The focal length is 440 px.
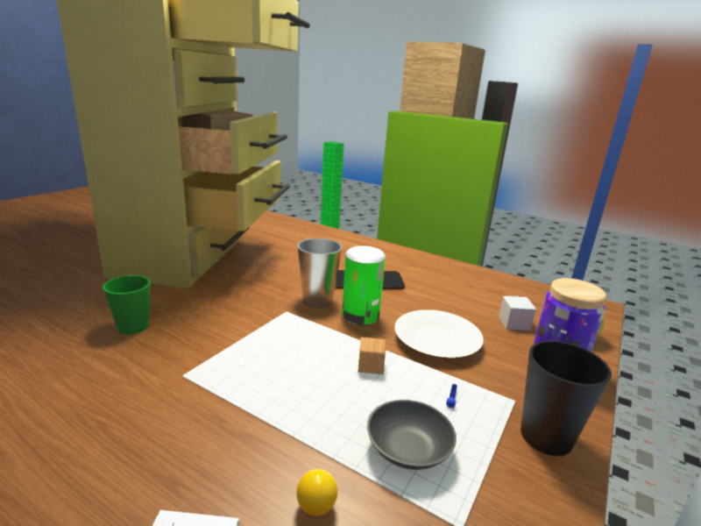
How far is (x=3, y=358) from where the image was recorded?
0.614 meters

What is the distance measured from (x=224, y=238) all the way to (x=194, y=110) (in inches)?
10.86

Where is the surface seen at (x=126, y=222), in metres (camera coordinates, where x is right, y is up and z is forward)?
(-0.405, 0.074, 0.804)

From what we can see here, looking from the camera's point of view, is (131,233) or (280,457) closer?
(280,457)

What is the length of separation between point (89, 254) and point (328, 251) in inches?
21.07

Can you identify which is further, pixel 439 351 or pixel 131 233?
pixel 131 233

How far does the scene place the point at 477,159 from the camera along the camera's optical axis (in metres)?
1.700

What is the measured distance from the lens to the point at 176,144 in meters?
0.738

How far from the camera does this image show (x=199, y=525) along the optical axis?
1.246 ft

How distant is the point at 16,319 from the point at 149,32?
0.494 metres

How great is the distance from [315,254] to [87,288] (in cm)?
43.3

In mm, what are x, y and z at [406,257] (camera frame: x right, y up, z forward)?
(132, 13, 1052)

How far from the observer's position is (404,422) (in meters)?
0.536

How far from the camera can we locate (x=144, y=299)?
2.217 feet

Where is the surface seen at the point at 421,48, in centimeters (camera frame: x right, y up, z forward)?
(28.9, 87.7, 181.9)

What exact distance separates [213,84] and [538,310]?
29.23 inches

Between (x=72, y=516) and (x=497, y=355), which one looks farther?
(x=497, y=355)

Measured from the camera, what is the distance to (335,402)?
571 mm

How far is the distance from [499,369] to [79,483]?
0.542 meters

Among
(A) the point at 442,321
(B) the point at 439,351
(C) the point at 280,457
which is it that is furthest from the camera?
(A) the point at 442,321

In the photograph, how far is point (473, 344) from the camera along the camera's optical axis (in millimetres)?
694

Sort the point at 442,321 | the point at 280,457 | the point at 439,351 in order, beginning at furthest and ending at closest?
the point at 442,321, the point at 439,351, the point at 280,457

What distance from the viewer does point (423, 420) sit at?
534 mm
